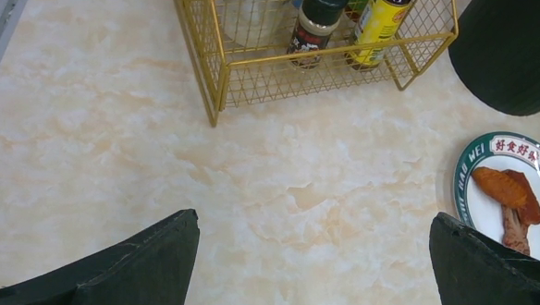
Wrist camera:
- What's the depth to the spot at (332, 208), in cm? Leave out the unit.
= 43.0
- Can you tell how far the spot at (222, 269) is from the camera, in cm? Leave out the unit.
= 38.3
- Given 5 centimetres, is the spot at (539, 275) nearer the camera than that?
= No
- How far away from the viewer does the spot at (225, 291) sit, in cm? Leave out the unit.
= 37.5
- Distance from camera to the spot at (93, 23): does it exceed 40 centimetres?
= Yes
